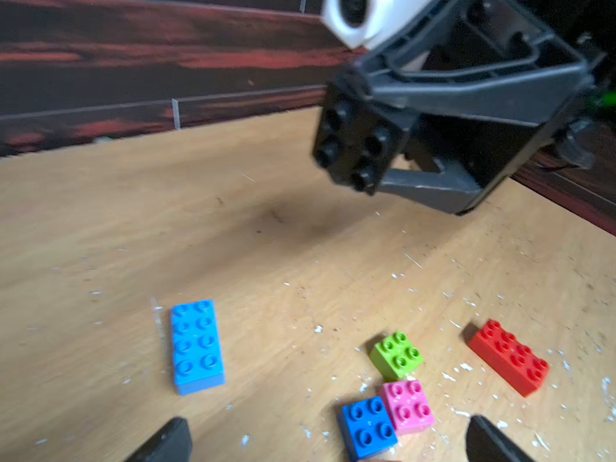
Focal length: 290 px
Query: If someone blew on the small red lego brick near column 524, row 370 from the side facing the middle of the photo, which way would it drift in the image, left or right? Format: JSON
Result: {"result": "right"}
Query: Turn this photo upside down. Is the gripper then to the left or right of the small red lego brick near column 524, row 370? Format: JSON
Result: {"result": "right"}
